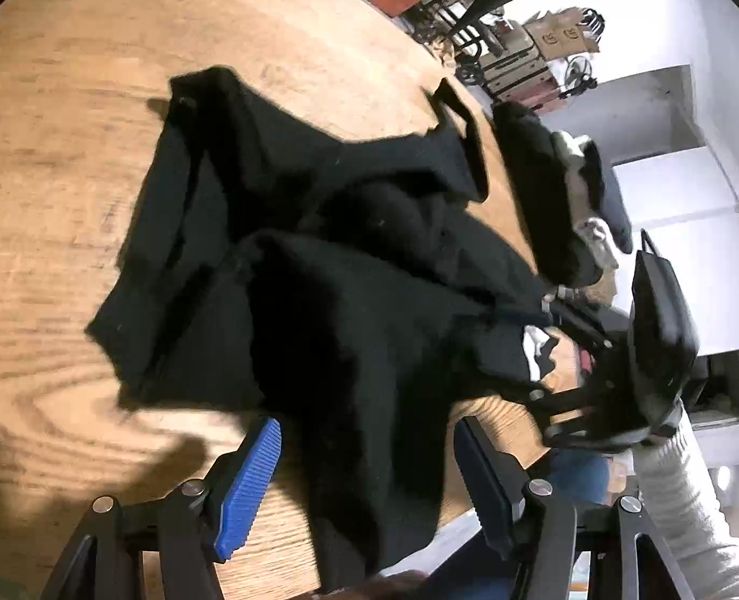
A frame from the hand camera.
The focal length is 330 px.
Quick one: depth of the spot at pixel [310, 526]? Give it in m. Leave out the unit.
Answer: 0.148
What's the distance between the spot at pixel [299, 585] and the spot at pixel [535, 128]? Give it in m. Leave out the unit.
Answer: 0.774
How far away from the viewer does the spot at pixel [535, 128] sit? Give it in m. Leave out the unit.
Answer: 0.559
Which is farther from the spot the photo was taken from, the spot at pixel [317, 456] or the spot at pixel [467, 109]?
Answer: spot at pixel [467, 109]
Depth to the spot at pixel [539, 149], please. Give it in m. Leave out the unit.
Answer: 0.551
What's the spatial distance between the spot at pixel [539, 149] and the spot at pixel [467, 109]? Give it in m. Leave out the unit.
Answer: 0.244
